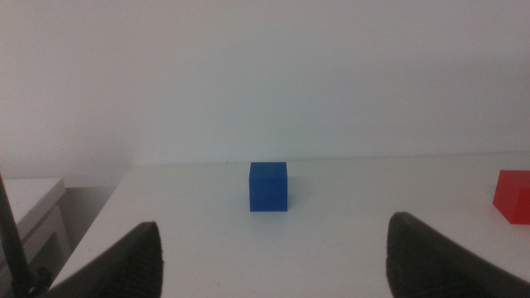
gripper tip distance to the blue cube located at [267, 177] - 36.2 cm
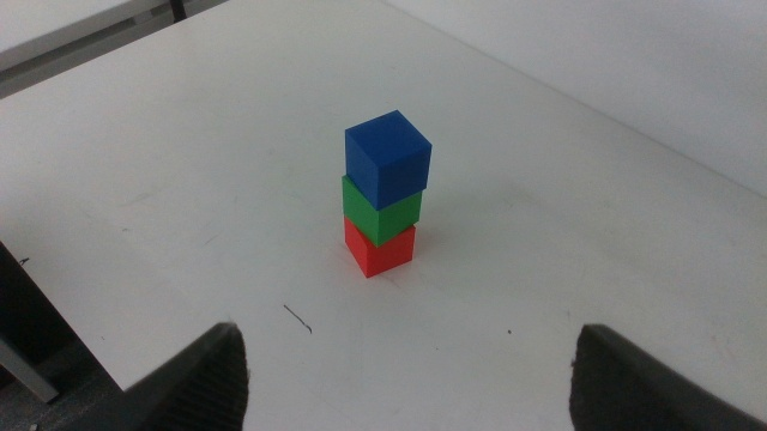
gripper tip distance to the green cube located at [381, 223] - 32.8 cm
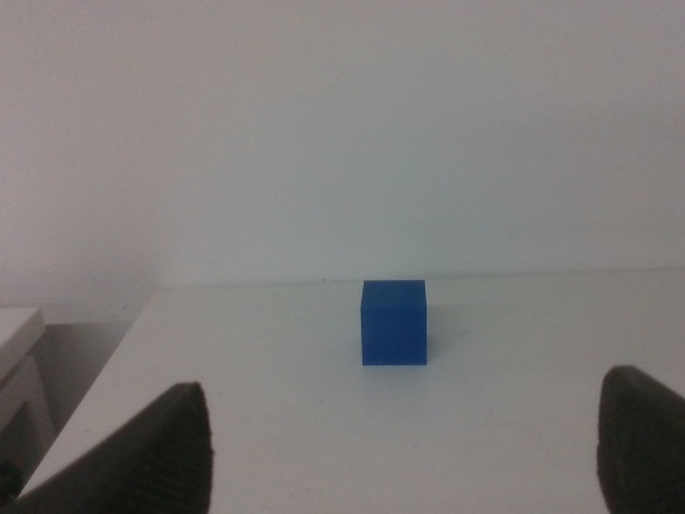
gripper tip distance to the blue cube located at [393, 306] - 36.2 cm
